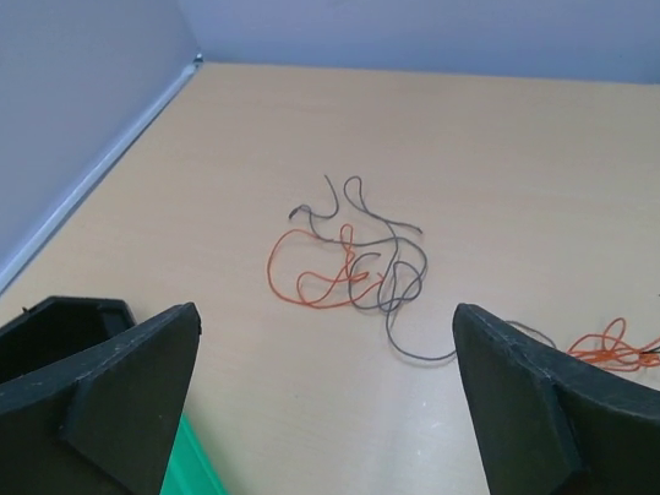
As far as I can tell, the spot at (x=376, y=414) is 36.6 cm from the camera.
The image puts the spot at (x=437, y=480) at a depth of 32.8 cm.
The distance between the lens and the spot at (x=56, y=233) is 57.8 cm.
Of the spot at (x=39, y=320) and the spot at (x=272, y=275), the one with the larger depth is the spot at (x=272, y=275).
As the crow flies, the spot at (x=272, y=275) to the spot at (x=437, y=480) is 23.8 cm.
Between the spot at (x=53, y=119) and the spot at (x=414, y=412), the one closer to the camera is the spot at (x=414, y=412).
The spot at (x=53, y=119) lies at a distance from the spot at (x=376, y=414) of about 51.4 cm.
